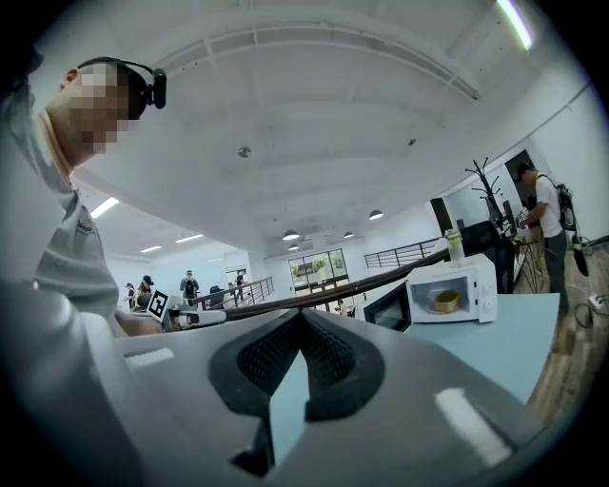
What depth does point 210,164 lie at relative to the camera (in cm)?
262.1

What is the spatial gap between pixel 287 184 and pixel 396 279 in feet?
12.866

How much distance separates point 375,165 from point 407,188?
1.563 meters

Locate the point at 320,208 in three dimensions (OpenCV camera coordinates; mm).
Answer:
(848, -1393, 6115)

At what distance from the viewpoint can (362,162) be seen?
371.0 cm

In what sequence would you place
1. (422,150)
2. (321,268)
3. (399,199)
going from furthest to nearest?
1. (321,268)
2. (399,199)
3. (422,150)

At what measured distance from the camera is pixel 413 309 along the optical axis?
604 mm

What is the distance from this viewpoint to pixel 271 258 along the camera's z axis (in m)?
8.421

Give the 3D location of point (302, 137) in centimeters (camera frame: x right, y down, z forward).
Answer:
(3.2, -215.0, 261.5)

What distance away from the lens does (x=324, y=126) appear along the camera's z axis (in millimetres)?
2434

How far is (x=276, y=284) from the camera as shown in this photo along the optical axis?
8.274 meters

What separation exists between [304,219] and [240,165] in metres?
4.283

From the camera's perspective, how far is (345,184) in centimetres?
469.8

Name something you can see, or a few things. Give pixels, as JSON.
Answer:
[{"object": "coat stand", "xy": [489, 196]}]

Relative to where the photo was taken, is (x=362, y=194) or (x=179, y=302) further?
(x=362, y=194)

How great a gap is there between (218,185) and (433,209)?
6.745 meters

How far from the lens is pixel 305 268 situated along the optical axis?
27.560 feet

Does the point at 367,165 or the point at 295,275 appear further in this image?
the point at 295,275
